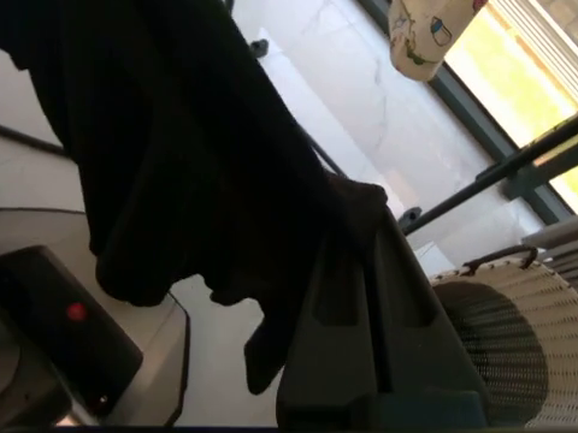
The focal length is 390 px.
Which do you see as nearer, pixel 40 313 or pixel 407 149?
pixel 40 313

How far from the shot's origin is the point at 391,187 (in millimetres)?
1152

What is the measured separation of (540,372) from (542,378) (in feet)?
0.040

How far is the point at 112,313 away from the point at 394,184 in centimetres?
82.1

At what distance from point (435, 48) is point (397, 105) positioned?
0.762m

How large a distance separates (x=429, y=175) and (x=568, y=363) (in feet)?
2.113

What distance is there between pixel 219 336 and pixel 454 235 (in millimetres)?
744

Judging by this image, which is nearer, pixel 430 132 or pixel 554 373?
pixel 554 373

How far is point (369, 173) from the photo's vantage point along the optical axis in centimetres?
113.6

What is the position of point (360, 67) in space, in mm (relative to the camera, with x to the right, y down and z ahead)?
(239, -492, 1262)

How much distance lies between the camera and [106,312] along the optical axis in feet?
2.118

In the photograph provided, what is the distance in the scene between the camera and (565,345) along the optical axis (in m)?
0.725

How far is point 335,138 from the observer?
114.5cm

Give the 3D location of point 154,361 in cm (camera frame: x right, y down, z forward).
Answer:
(-21.3, 23.3, 64.1)

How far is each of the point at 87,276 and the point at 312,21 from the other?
1.051 m

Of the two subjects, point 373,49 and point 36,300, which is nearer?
point 36,300

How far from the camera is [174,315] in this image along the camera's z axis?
66.7 centimetres

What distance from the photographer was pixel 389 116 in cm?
122.6

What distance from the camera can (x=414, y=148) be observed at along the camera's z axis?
120.9 centimetres

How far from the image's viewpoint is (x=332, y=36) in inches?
50.27

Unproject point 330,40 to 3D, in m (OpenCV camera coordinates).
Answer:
(0.140, -0.583, 1.270)
